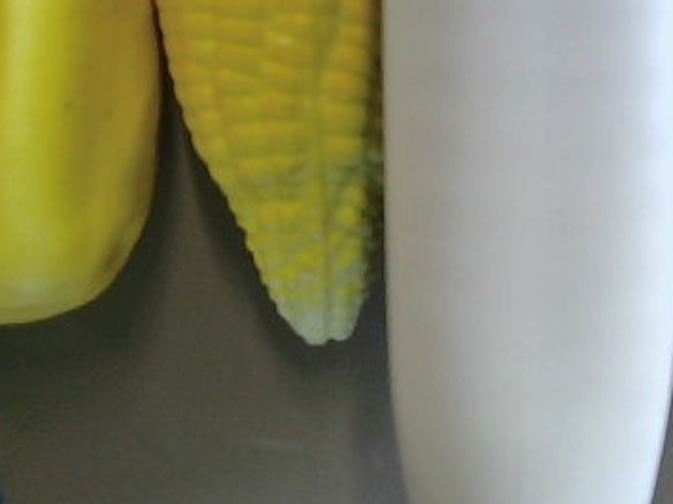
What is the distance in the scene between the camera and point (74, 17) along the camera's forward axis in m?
0.141

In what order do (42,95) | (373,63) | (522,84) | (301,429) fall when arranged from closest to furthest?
(522,84), (373,63), (42,95), (301,429)

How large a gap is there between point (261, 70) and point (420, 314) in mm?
48

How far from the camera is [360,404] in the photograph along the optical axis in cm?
19.1

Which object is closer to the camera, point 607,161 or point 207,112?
point 607,161

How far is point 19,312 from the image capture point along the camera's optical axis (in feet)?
0.519

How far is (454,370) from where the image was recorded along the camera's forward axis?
4.01 inches

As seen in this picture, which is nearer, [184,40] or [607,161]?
[607,161]

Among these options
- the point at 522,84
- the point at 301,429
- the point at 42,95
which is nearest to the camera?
the point at 522,84

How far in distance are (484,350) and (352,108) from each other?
44 millimetres

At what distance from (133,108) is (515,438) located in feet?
0.297

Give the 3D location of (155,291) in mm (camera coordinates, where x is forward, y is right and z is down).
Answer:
(193, -38, 9)

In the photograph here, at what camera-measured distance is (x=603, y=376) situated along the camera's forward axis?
0.320ft

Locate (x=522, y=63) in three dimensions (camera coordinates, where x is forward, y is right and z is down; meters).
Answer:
(0.094, 0.020, -0.020)

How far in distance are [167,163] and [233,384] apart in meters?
0.050

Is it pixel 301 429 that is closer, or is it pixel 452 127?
pixel 452 127

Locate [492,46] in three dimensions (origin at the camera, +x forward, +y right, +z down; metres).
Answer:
(0.095, 0.017, -0.022)

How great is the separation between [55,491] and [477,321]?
0.474ft

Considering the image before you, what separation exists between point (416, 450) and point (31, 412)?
4.94 inches

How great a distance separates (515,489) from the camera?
3.93 inches

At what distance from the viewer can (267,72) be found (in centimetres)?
13.1

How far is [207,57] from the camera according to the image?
13.6 centimetres

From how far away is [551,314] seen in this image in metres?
0.097
